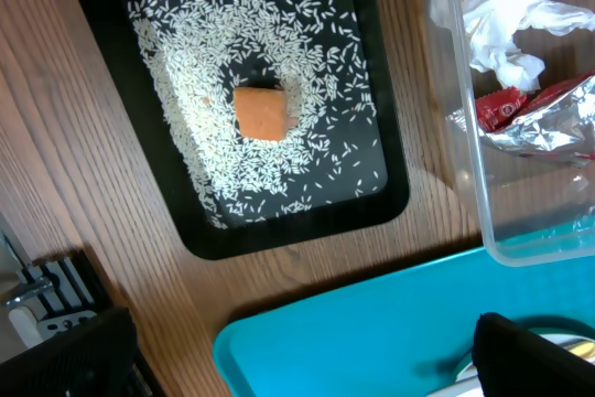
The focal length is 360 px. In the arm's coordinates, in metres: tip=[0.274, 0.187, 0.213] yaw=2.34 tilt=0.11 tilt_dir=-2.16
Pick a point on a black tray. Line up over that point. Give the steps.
Black tray: at (380, 210)
Spot straight below the gripper: (310, 151)
Offset right in the picture ≈ 0.059 m
Offset up in the picture ≈ -0.044 m
Picture right, in the arm's axes = (cos(yaw), sin(yaw)) = (cos(2.34), sin(2.34)) = (-0.696, 0.718)
Picture up, in the arm's axes = (-sin(yaw), cos(yaw)) = (-0.718, -0.696)
Move = offset right * picture right + offset up * picture up = 0.059 * (-0.696, 0.718) + (-0.044) * (-0.718, -0.696) = (-0.009, 0.073) m
Target = tip + move = (0.274, 0.187) + (-0.009, 0.073) = (0.265, 0.260) m
Distance to move = sqrt((-0.009)^2 + 0.073^2) = 0.074 m
Lined up to begin with (within 0.02 m)? 0.074 >= 0.02, so no
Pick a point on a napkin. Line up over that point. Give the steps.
Napkin: at (493, 40)
Spot straight below the gripper: (310, 151)
Offset right in the picture ≈ 0.114 m
Offset up in the picture ≈ 0.083 m
Picture right, in the arm's axes = (cos(yaw), sin(yaw)) = (cos(2.34), sin(2.34)) = (-0.696, 0.718)
Picture up, in the arm's axes = (-sin(yaw), cos(yaw)) = (-0.718, -0.696)
Move = offset right * picture right + offset up * picture up = 0.114 * (-0.696, 0.718) + 0.083 * (-0.718, -0.696) = (-0.139, 0.024) m
Target = tip + move = (0.274, 0.187) + (-0.139, 0.024) = (0.135, 0.211) m
Distance to move = sqrt((-0.139)^2 + 0.024^2) = 0.141 m
Lined up to begin with (within 0.02 m)? 0.141 >= 0.02, so no
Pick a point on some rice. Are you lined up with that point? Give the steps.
Rice: at (281, 165)
Spot straight below the gripper: (310, 151)
Offset right in the picture ≈ -0.025 m
Offset up in the picture ≈ -0.014 m
Picture right, in the arm's axes = (cos(yaw), sin(yaw)) = (cos(2.34), sin(2.34)) = (-0.696, 0.718)
Picture up, in the arm's axes = (-sin(yaw), cos(yaw)) = (-0.718, -0.696)
Move = offset right * picture right + offset up * picture up = -0.025 * (-0.696, 0.718) + (-0.014) * (-0.718, -0.696) = (0.027, -0.008) m
Target = tip + move = (0.274, 0.187) + (0.027, -0.008) = (0.301, 0.179) m
Distance to move = sqrt(0.027^2 + (-0.008)^2) = 0.028 m
Lined up (within 0.02 m)? 0.028 >= 0.02, so no
